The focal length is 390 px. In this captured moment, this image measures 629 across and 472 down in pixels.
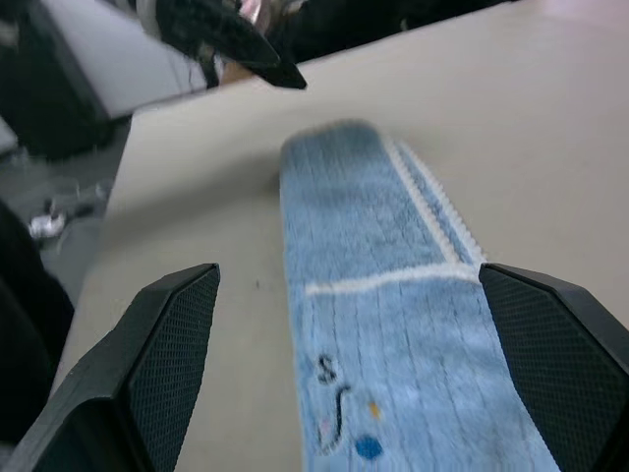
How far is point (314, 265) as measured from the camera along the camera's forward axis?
0.782 ft

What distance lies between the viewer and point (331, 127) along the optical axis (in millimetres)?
374

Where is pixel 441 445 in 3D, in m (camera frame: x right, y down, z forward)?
(0.050, 0.080, 0.146)

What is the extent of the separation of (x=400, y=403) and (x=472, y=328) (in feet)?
0.160

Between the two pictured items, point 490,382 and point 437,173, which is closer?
point 490,382

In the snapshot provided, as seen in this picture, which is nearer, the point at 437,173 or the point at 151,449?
the point at 151,449

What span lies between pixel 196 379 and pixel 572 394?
0.072 m

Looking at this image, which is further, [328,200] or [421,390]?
[328,200]

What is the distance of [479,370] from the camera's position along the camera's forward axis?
0.537 feet

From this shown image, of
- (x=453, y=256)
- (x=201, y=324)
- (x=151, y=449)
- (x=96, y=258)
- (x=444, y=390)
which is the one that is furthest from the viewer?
(x=96, y=258)

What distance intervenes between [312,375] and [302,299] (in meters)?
0.049

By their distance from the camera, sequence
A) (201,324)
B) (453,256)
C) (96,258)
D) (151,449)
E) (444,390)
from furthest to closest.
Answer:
(96,258), (453,256), (444,390), (201,324), (151,449)

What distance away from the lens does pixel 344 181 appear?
12.03 inches

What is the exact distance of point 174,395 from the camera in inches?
2.78

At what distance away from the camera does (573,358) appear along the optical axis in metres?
0.067

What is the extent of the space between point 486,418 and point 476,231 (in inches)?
4.87

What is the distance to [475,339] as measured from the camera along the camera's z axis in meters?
0.174

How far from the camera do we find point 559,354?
70mm

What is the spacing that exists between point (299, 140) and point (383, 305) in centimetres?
21.7

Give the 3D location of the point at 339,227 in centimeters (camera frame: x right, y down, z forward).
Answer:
(2.1, -0.6, 26.2)

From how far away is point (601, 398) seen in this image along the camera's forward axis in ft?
0.200

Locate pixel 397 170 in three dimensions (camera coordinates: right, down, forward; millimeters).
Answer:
(69, -51, 301)

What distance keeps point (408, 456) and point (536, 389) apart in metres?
0.088
